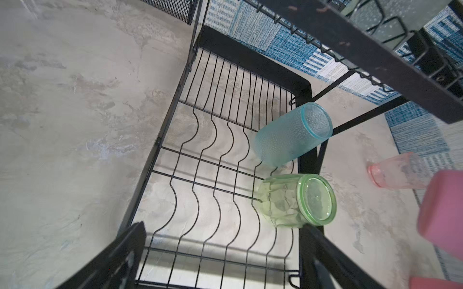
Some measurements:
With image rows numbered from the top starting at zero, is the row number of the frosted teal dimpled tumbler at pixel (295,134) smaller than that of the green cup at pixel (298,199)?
yes
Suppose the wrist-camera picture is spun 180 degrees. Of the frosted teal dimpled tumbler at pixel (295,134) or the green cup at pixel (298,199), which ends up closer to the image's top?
the green cup
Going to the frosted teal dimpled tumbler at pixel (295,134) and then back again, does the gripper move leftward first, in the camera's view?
no
